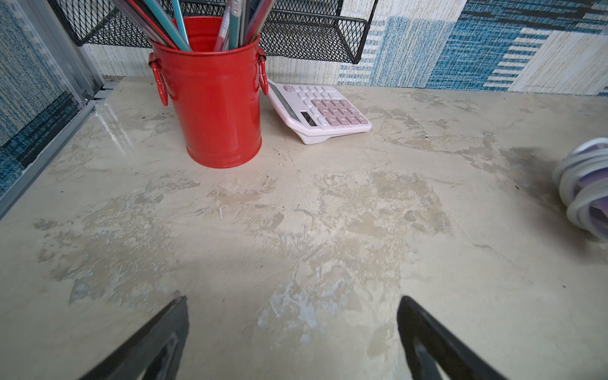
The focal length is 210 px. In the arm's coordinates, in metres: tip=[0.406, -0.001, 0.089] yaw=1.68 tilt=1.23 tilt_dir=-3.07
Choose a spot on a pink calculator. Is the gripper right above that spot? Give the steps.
Pink calculator: at (315, 110)
Going straight down, the gripper lands at: (285, 337)
Error right in the picture ≈ 0.034 m
Error up in the picture ≈ 0.239 m
Picture right, in the arm's axes = (cos(yaw), sin(yaw)) = (cos(1.68), sin(1.68)) = (-0.109, 0.994)
Picture up, in the arm's axes = (-sin(yaw), cos(yaw)) = (-0.994, -0.109)
Move = error right · picture right + error up · picture up = 0.034 · (-0.109, 0.994) + 0.239 · (-0.994, -0.109) = (-0.241, 0.008) m
New position = tip + move = (0.406, -0.001) + (-0.241, 0.008) = (0.165, 0.007) m
Distance to move = √((-0.241)² + 0.008²) = 0.241 m
Lined up (within 0.02 m)? 0.241 ≥ 0.02, so no
